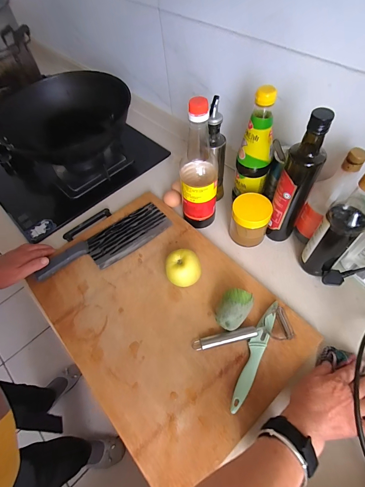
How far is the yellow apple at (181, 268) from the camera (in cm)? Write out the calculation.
Edges: (183, 248), (183, 287)
True size across the line of sight ~ 7.5 cm
Size in the image = 287 - 248 = 39 px
Focal length ~ 270 px
Depth = focal length * true size / size in the image = 270 * 7.5 / 39 = 51.9 cm
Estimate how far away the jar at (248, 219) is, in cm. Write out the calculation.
Edges: (250, 192), (249, 247)
True size across the line of sight ~ 11.8 cm
Size in the image = sqrt((250 - 249)**2 + (247 - 192)**2) = 55 px
Depth = focal length * true size / size in the image = 270 * 11.8 / 55 = 57.9 cm
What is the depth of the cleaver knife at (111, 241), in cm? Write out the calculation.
Edges: (39, 280), (163, 212)
True size across the line of sight ~ 31.2 cm
Size in the image = sqrt((163 - 39)**2 + (280 - 212)**2) = 141 px
Depth = focal length * true size / size in the image = 270 * 31.2 / 141 = 59.7 cm
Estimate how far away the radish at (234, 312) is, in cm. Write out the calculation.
Edges: (244, 289), (223, 329)
True size across the line of sight ~ 7.8 cm
Size in the image = sqrt((244 - 223)**2 + (329 - 289)**2) = 45 px
Depth = focal length * true size / size in the image = 270 * 7.8 / 45 = 46.8 cm
